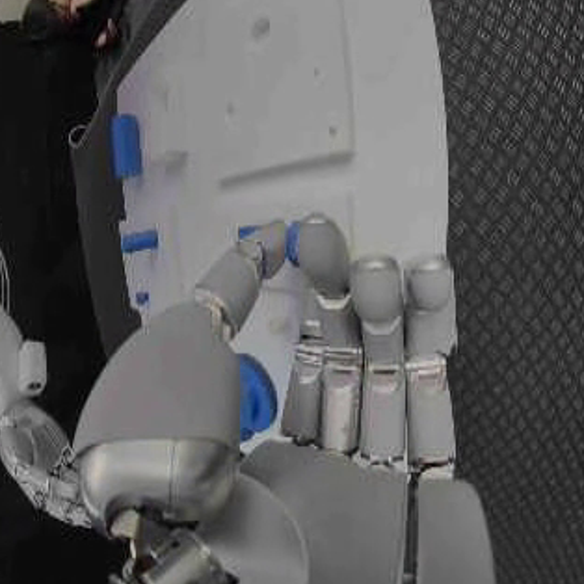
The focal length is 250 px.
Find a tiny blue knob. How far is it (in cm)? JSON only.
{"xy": [125, 129], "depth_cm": 23.7}
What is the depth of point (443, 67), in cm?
9.3
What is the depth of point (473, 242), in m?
0.103
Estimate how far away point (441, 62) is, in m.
0.092
